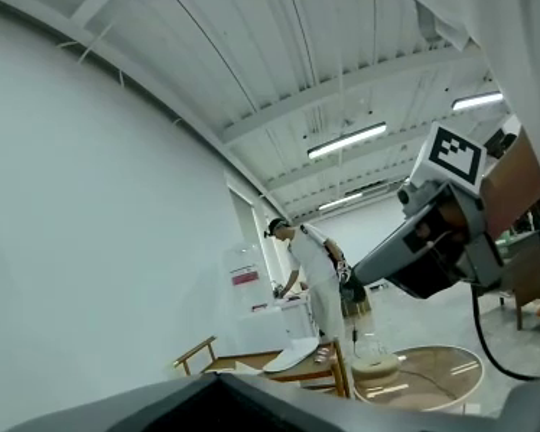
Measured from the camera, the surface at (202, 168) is 2.4 m away.
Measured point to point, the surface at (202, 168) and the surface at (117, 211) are 1.5 m apart.
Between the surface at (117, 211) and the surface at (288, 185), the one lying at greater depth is the surface at (288, 185).
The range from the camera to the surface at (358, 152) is 4.6 m.
